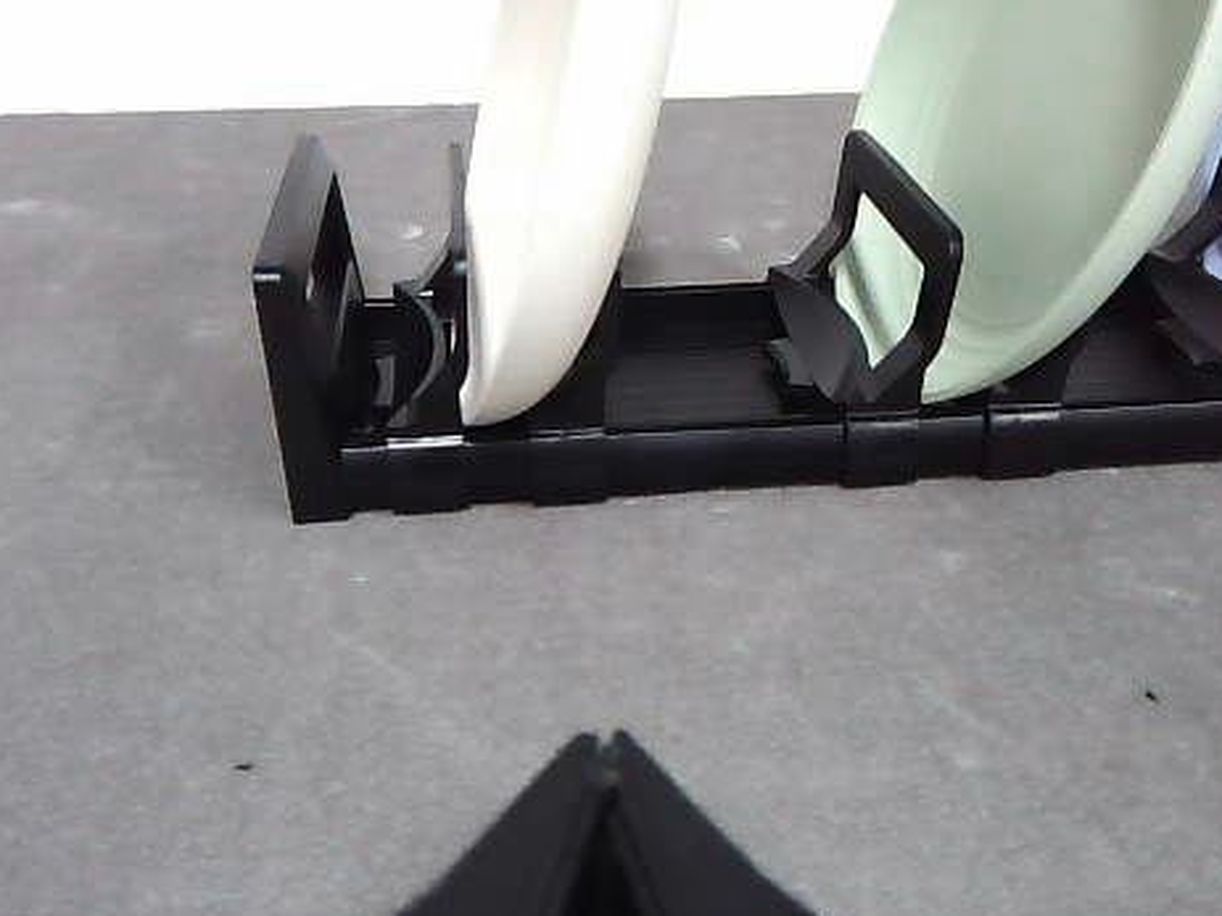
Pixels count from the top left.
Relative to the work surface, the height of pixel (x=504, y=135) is 7.2cm.
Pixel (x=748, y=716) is 0.0cm above the work surface.
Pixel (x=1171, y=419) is 1.5cm above the work surface.
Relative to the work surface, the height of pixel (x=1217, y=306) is 2.3cm.
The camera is 20.4cm above the work surface.
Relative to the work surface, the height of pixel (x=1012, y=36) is 10.7cm.
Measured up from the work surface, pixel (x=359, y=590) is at 0.0cm.
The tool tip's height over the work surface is 10.9cm.
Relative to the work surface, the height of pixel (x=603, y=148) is 11.9cm.
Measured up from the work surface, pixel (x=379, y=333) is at 1.5cm.
